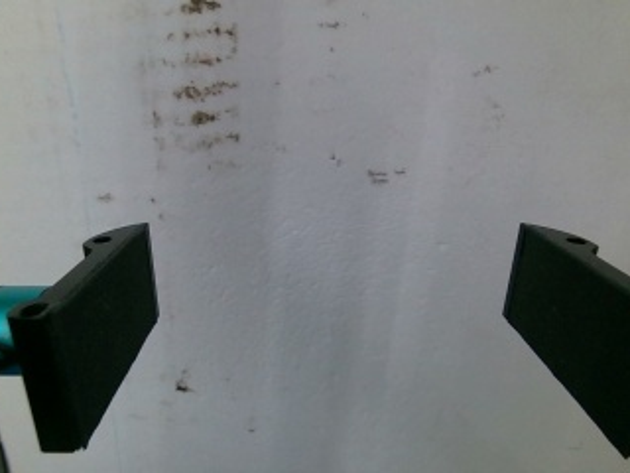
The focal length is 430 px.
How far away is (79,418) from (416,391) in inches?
6.82

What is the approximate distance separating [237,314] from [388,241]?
0.08 m

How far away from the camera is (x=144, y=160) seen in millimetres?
191

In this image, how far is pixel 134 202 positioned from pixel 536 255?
0.17 metres

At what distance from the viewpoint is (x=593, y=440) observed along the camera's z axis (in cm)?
21.2

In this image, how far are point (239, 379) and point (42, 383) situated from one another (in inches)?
6.18

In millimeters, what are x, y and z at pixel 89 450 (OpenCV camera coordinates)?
(-126, 120, 230)

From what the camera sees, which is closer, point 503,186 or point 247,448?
point 503,186

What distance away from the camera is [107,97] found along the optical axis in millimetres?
185

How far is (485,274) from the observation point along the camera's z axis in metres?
0.20

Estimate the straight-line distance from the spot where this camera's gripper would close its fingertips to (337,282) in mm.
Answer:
88

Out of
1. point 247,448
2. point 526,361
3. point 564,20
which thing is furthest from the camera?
point 247,448

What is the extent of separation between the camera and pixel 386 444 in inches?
8.62

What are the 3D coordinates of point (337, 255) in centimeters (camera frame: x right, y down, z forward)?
(1.0, 0.9, 19.7)

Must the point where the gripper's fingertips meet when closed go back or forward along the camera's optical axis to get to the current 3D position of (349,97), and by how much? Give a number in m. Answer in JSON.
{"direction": "forward", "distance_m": 0.068}

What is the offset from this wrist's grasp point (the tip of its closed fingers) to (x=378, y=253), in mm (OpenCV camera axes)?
(24, 1, 83)

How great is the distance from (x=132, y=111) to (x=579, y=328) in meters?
0.18

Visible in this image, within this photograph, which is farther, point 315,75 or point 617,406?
point 315,75

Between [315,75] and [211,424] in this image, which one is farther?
[211,424]

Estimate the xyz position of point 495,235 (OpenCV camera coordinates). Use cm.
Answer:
(7.9, 0.0, 19.1)

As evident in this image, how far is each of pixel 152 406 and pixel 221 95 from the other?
163 mm

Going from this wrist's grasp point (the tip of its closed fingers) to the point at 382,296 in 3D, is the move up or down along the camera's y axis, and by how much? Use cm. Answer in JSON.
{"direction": "down", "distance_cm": 2.2}

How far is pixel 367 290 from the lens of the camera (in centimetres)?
20.0

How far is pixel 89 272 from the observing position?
0.08 metres

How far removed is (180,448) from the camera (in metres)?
0.23

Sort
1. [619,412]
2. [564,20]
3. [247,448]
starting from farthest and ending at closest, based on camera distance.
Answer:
1. [247,448]
2. [564,20]
3. [619,412]

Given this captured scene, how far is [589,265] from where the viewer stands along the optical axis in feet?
0.27
